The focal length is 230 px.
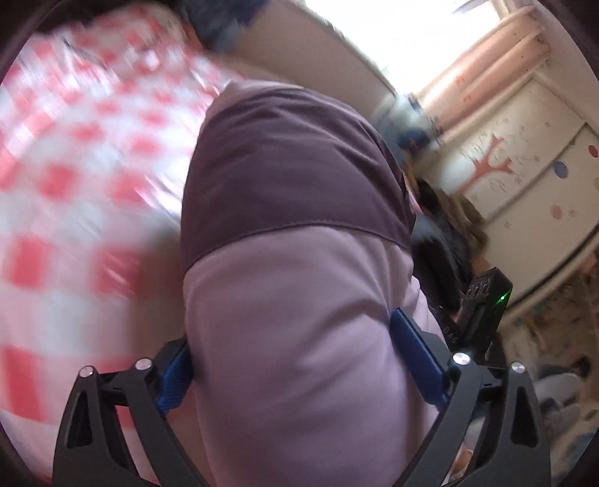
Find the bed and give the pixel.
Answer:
(56, 225)

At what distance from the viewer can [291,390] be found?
0.07 meters

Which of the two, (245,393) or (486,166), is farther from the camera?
(486,166)

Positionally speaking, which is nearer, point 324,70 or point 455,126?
point 324,70

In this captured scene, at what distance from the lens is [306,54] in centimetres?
76.3

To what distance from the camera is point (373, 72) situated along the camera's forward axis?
0.85 meters

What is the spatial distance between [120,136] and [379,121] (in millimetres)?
1216

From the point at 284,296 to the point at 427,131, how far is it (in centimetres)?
141.0

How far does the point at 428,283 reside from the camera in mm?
562

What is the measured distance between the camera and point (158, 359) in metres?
0.07

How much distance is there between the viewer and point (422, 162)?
1363mm

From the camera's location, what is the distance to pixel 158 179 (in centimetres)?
25.6

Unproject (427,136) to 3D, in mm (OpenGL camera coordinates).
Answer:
(754, 672, -1087)

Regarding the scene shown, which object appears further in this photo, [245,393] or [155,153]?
[155,153]

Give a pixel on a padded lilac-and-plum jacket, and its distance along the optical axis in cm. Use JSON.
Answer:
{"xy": [300, 300], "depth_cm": 7.8}

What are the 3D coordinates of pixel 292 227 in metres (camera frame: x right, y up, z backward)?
(-0.003, 0.009, -0.089)

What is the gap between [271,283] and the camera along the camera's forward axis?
8.0 centimetres

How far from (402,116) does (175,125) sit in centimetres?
113.3

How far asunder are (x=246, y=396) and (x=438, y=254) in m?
0.61
